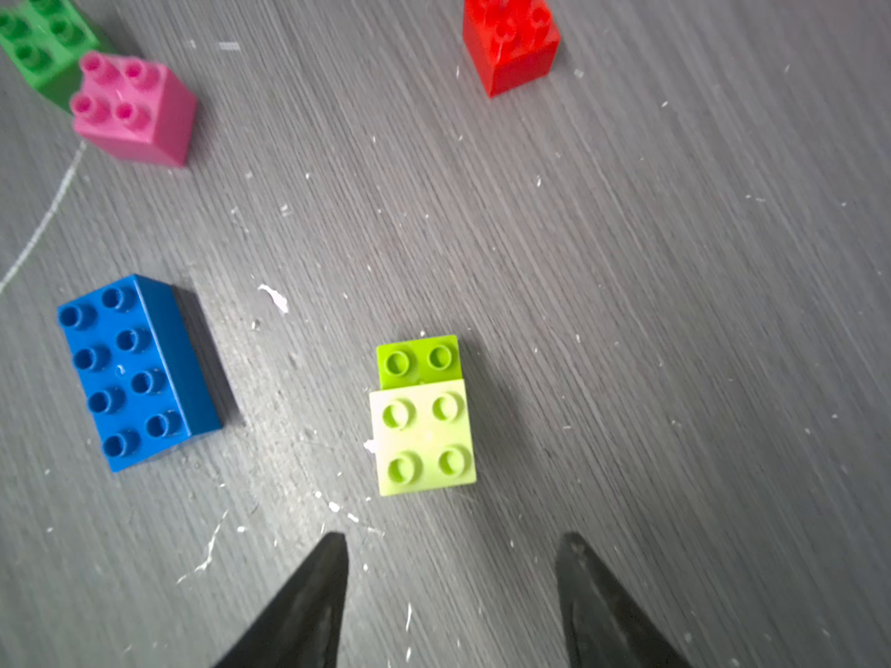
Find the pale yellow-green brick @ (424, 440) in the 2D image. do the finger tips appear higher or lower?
lower
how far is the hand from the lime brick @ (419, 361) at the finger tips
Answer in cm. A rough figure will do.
about 6 cm
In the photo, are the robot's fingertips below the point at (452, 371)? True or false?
true
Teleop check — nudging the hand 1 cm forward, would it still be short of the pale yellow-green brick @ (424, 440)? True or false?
true
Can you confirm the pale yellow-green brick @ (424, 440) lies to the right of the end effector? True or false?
false
